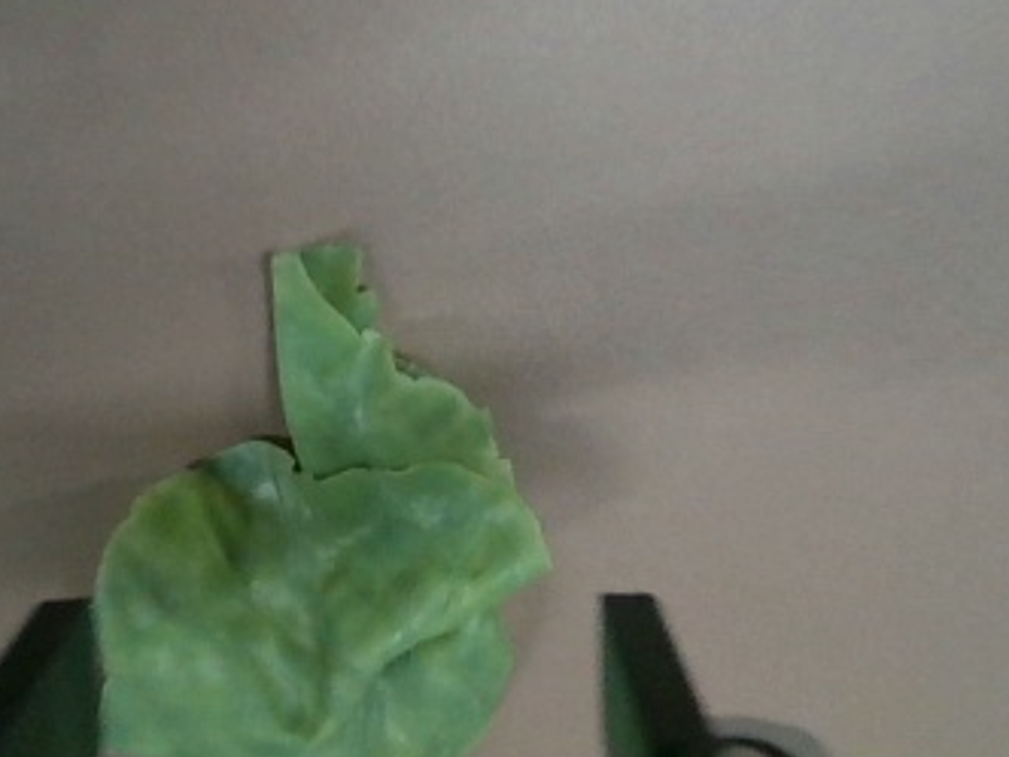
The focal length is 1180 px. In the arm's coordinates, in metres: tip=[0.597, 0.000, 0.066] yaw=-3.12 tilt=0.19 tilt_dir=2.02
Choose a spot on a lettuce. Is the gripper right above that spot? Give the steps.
Lettuce: pixel (317, 642)
Going straight down, the gripper lands at: (339, 429)
Offset right in the image ≈ -0.006 m
Offset up in the image ≈ -0.037 m
Image right, in the arm's axes = (cos(yaw), sin(yaw)) = (cos(-3.12), sin(-3.12)) = (-1.000, -0.022)
Image up, in the arm's axes = (-sin(yaw), cos(yaw)) = (0.022, -1.000)
Move = offset right · image right + offset up · image up = -0.006 · (-1.000, -0.022) + (-0.037) · (0.022, -1.000) = (0.005, 0.037) m
New position = tip + move = (0.597, 0.000) + (0.005, 0.037) = (0.602, 0.037) m
Distance to move = √(0.005² + 0.037²) = 0.037 m
Lined up (within 0.02 m)? 0.037 ≥ 0.02, so no
